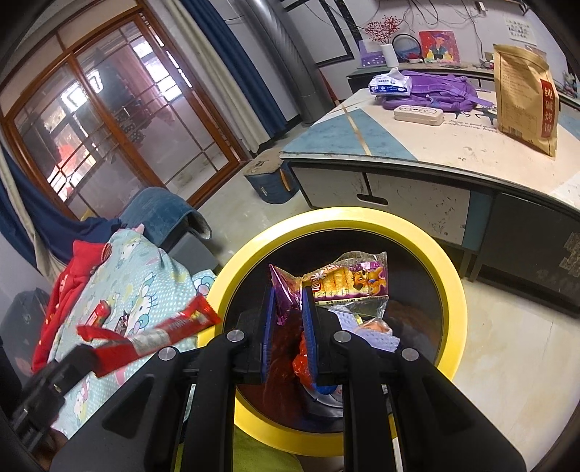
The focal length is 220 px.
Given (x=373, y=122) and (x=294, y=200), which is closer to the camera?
(x=373, y=122)

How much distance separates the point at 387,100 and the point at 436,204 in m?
0.449

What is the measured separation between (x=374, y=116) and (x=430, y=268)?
0.650 meters

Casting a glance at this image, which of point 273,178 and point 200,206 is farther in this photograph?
point 200,206

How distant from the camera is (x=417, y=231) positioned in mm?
212

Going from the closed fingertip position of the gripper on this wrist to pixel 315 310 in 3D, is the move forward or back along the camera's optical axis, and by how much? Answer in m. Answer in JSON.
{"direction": "back", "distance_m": 0.034}

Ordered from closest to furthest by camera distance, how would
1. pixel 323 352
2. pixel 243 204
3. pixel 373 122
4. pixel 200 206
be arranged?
pixel 323 352 < pixel 373 122 < pixel 243 204 < pixel 200 206

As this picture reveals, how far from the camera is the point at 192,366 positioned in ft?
0.207

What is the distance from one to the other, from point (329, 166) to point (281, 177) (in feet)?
2.013

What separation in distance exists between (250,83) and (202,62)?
1.606 ft

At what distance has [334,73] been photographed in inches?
68.86

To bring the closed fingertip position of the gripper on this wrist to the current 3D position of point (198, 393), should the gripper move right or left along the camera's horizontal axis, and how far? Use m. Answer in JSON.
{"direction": "left", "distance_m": 0.027}

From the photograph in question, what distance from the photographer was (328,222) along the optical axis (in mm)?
273

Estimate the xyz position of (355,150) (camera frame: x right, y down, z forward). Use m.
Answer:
(0.178, -0.230, 0.535)

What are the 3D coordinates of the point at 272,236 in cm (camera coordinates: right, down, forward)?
(-2.0, -0.2, 28.3)

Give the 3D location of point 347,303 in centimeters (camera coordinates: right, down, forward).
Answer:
(3.2, 3.4, 11.1)

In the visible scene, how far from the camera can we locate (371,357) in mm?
62

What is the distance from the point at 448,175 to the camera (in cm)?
35.9

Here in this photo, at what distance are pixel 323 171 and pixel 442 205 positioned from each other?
366mm

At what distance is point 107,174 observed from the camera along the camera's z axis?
4.415 ft

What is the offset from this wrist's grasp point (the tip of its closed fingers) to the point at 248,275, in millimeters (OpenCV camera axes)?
(-51, 10, 144)

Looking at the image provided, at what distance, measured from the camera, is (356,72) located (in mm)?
1340

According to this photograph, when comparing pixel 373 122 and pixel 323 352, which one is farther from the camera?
pixel 373 122

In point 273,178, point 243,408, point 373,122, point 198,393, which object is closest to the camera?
point 198,393

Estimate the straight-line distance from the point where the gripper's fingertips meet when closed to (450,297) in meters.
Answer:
0.148

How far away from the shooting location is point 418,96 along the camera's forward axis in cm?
54.5

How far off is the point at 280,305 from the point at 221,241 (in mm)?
1293
